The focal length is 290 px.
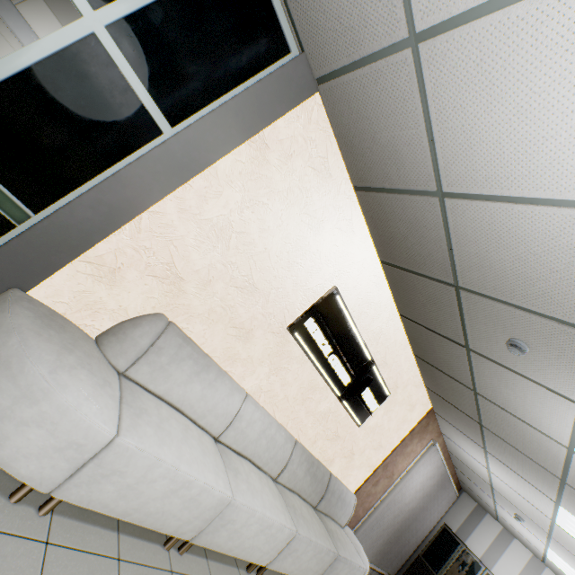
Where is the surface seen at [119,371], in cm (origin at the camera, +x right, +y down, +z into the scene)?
(-125, 63, 214)

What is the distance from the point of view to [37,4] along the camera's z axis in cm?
542

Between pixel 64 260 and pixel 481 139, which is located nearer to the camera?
pixel 481 139

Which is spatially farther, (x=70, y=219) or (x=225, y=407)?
(x=225, y=407)

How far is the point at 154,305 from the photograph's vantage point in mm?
2408

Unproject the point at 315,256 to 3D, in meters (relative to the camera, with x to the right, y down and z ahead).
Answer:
(0.30, -0.33, 3.07)

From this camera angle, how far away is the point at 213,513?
2252mm

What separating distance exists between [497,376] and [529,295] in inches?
59.2

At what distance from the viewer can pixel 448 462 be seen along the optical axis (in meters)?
7.25

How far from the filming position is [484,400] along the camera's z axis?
12.5 feet

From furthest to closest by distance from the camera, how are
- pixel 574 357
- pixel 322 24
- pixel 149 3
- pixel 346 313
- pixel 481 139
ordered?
pixel 346 313 → pixel 574 357 → pixel 322 24 → pixel 149 3 → pixel 481 139

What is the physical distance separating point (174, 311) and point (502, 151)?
2579mm

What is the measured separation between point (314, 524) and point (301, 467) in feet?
2.02

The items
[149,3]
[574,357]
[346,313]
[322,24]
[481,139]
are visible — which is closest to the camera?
[481,139]

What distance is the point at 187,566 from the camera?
2.27 meters

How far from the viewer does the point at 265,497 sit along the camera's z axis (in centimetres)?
280

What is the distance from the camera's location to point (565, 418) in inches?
109

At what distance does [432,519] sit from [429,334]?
7102mm

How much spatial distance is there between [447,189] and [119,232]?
243 centimetres

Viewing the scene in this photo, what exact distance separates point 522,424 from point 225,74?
4821 millimetres

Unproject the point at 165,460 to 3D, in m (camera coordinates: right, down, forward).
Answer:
(-0.80, 1.13, 1.89)

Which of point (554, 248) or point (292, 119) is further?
point (292, 119)

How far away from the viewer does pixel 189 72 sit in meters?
2.06
